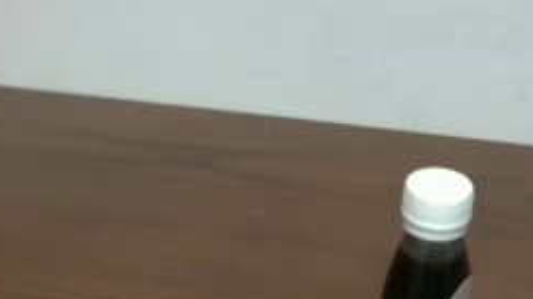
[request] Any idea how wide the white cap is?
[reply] 3 centimetres
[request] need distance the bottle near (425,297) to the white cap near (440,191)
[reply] 5 centimetres
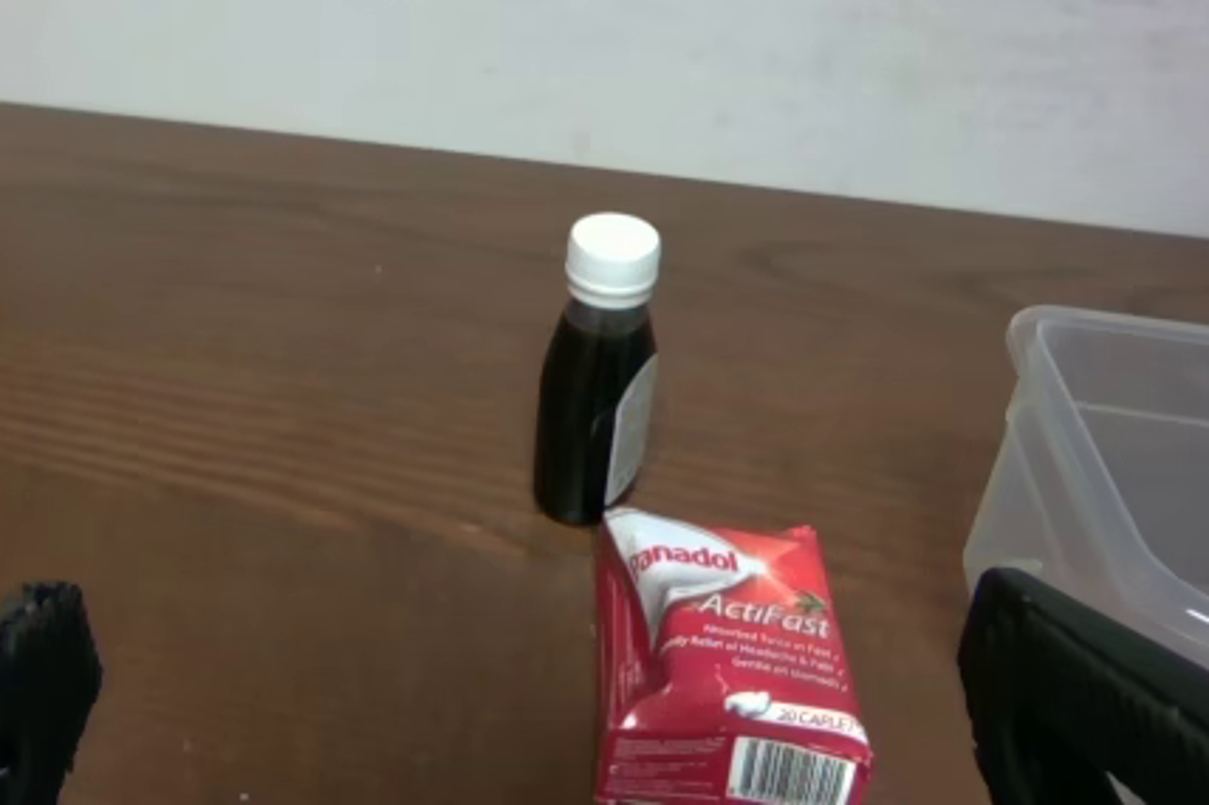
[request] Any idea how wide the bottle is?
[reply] 4 centimetres
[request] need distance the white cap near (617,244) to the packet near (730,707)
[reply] 14 centimetres
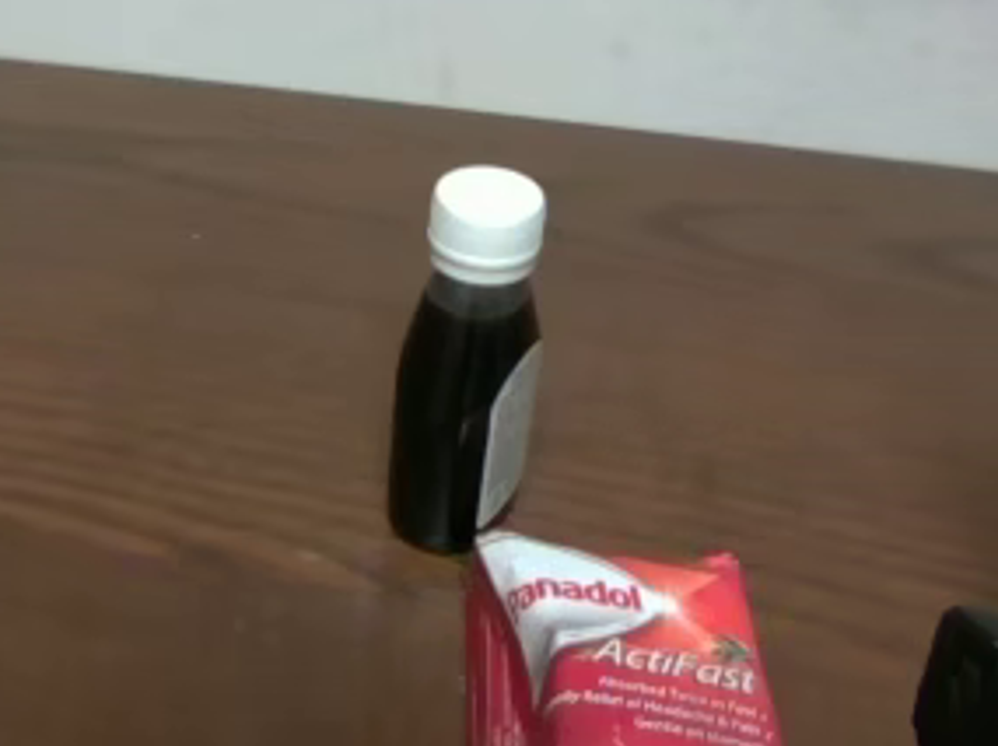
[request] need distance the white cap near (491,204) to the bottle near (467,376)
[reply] 5 centimetres
